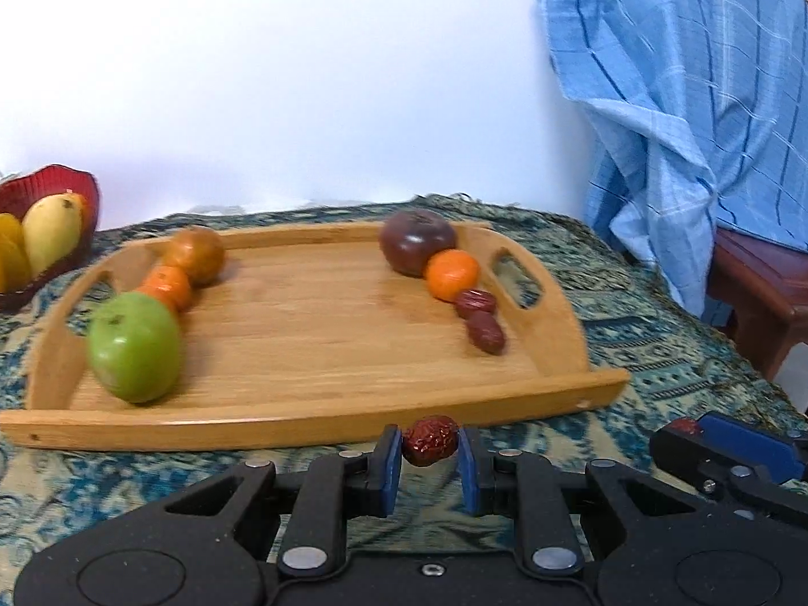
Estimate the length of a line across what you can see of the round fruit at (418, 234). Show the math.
Actual size ≈ 5.6 cm
Opposite edges: (388, 262), (439, 216)
Apparent size = √((439 − 388)² + (262 − 216)²) = 69 px
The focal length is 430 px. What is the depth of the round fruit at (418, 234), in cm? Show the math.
Distance from the camera = focal length × actual size / apparent size = 430 × 5.6 / 69 = 34.9 cm
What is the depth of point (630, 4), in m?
0.452
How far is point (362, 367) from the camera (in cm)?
24.9
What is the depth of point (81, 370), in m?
0.208
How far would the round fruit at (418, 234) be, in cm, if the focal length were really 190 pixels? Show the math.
Distance from the camera = focal length × actual size / apparent size = 190 × 5.6 / 69 = 15.4 cm
